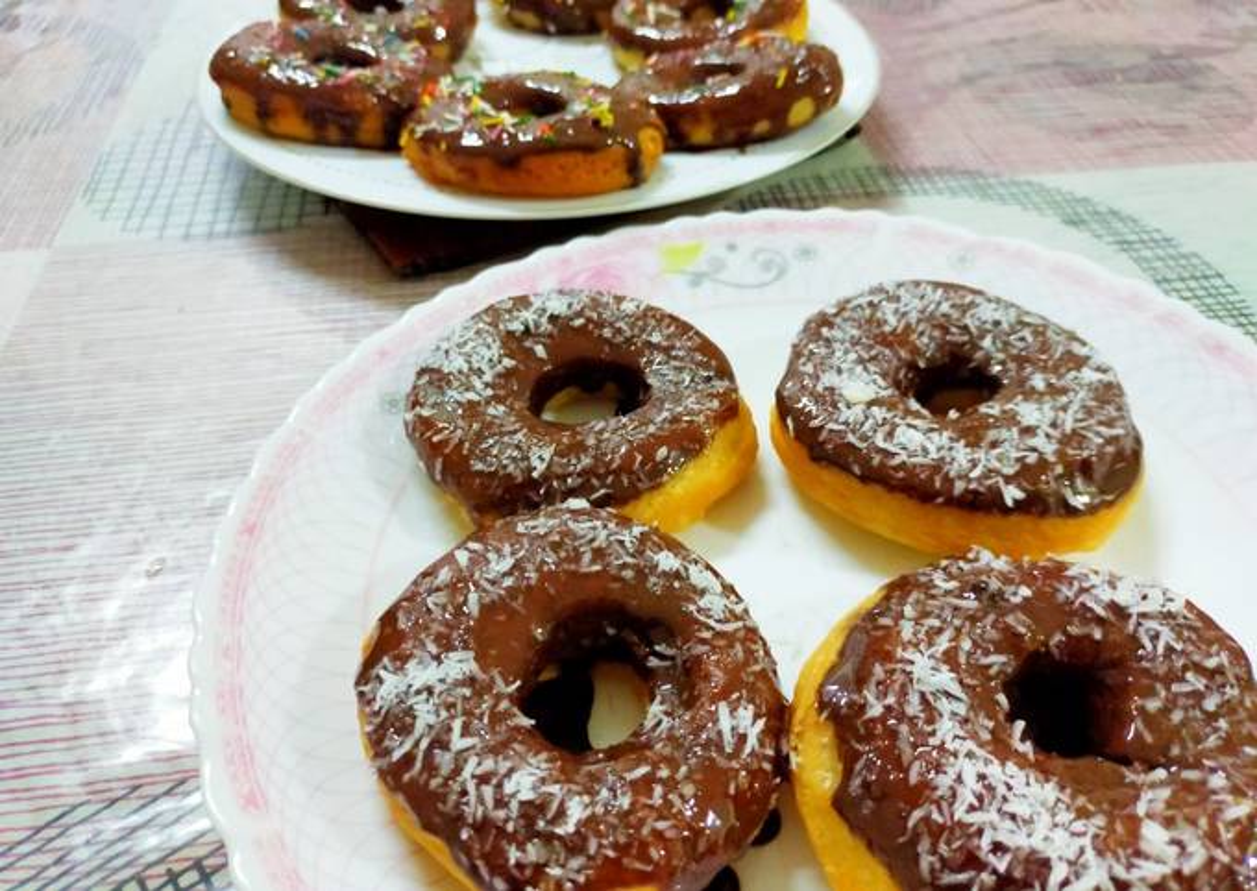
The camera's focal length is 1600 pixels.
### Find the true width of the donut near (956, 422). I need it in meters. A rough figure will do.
Approx. 0.08 meters.

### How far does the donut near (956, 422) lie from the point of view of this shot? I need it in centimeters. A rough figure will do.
Approx. 34 centimeters.

